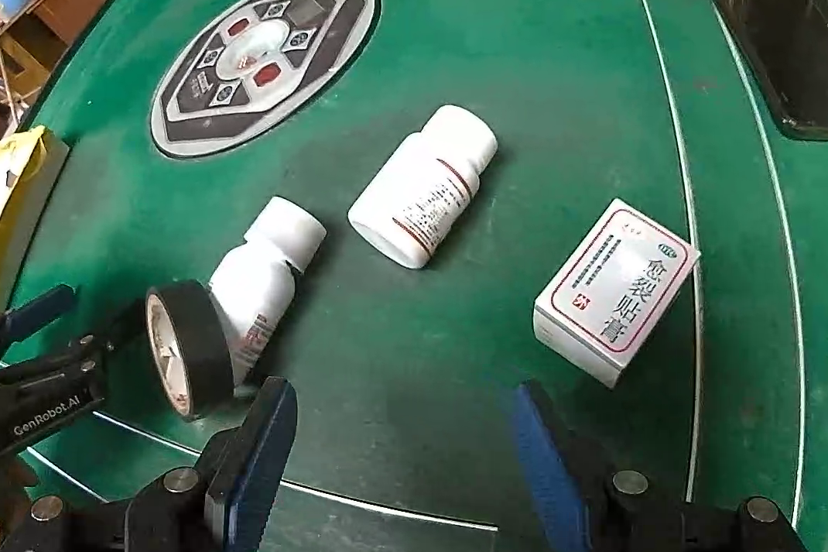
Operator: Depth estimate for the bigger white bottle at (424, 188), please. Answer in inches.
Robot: around 6.6 inches
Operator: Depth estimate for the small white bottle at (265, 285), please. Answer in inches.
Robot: around 7.2 inches
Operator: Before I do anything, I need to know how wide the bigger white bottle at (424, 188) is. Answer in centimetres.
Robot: around 3.4 centimetres
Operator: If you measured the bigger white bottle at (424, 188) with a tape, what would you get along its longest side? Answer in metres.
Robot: around 0.064 metres
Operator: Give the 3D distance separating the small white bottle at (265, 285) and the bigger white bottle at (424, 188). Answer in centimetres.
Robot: around 7.2 centimetres
